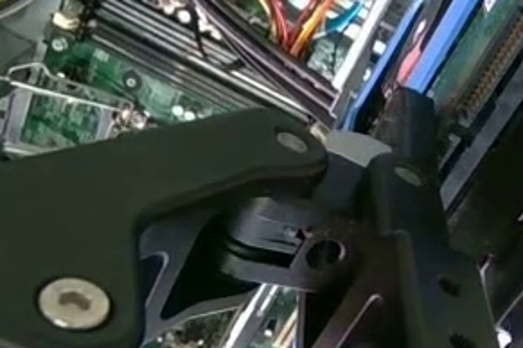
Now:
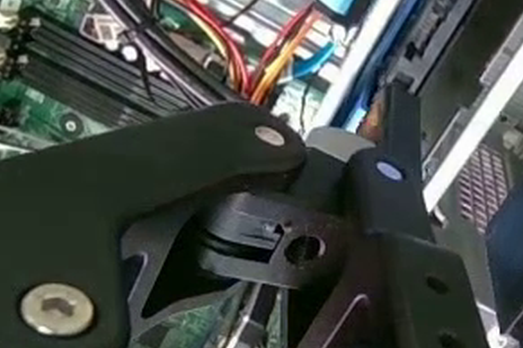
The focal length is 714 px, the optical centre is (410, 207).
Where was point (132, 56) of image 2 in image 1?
[186, 19]
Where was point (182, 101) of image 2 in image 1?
[228, 58]
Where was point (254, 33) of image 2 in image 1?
out of view
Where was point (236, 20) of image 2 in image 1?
out of view
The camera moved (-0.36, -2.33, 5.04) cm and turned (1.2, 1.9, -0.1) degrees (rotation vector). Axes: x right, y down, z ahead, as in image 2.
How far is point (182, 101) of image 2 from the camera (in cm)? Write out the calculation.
Match in image 1: (228, 58)
Lens distortion: small
Corrected for the turn = (228, 58) rotated by (-1.2, -1.9, 0.1) degrees = (204, 72)
Disparity in y = 72 − 101 = -29 px
Pixels from centre = 72 − 207 = -135 px
Depth = (focal length × move down − pixels from centre × move ahead) / disparity = (714 × (-2.33) − (-135) × 5.04) / (-29) = (-1663.62 − (-680.4)) / (-29) = -983.22 / (-29) = 33.9 cm
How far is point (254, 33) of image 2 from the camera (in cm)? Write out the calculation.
Match in image 1: out of view, so can't triangulate
Depth ≈ 34.6 cm
